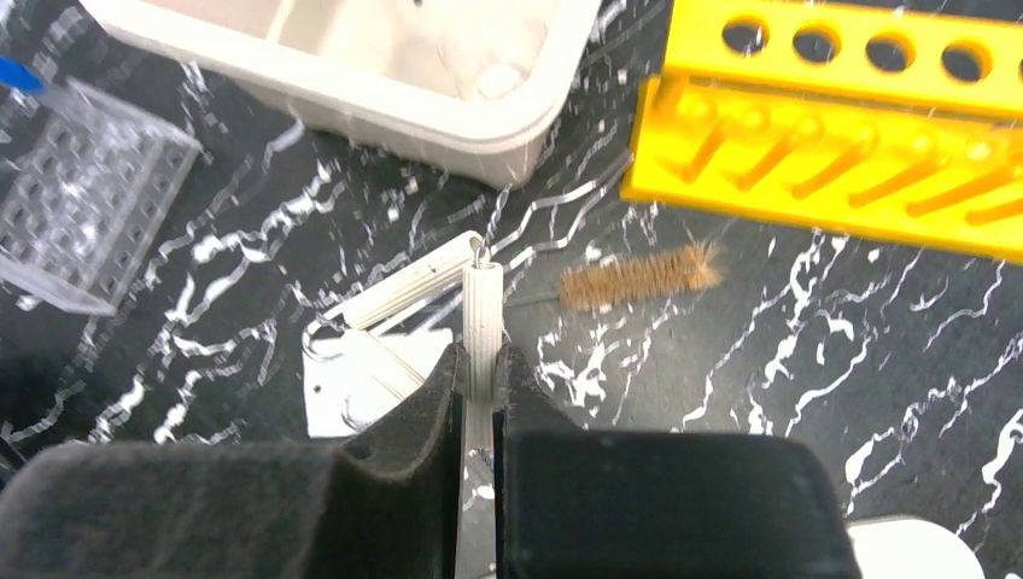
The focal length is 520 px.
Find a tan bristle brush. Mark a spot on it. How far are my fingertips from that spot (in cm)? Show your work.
Where the fingertips would meet: at (484, 357), depth ~ 14.9 cm
Tan bristle brush: at (672, 272), depth ~ 32.1 cm
Forward = object depth - fingertip depth = 32.1 - 14.9 = 17.2 cm
Right of the fingertips ~ 10.6 cm
Down from the fingertips ~ -3.2 cm
Straight-line distance = sqrt(forward**2 + right**2 + down**2) = sqrt(17.2**2 + 10.6**2 + (-3.2)**2) = 20.5 cm
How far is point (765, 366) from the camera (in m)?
0.309
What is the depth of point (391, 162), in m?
0.345
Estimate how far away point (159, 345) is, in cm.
34.6
